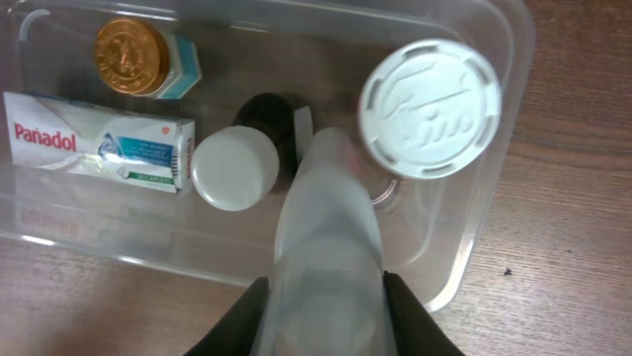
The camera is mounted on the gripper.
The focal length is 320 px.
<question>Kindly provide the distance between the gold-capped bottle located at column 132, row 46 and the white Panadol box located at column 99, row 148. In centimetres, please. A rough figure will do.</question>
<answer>8</answer>
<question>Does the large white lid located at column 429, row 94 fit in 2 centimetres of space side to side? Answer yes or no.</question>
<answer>No</answer>
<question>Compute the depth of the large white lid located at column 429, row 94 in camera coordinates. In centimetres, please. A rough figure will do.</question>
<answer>8</answer>
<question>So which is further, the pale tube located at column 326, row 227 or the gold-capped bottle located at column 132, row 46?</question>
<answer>gold-capped bottle</answer>
